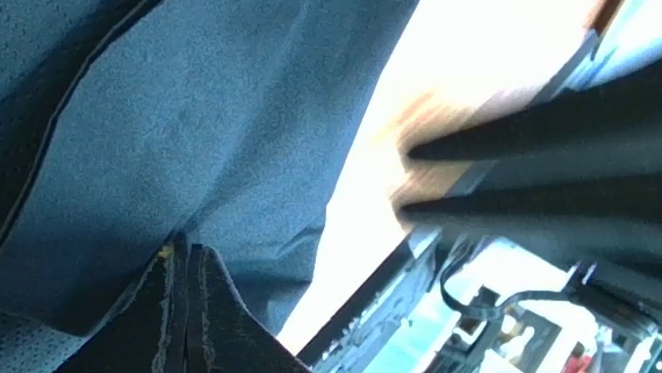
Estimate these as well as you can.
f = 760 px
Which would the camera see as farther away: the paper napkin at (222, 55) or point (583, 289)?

The farther one is point (583, 289).

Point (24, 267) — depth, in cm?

Around 10 cm.

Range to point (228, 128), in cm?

About 13 cm from the camera.

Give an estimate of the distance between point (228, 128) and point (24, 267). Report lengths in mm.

My estimate is 44 mm.

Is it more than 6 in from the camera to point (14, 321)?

no

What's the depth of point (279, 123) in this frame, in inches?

It's 6 in away.

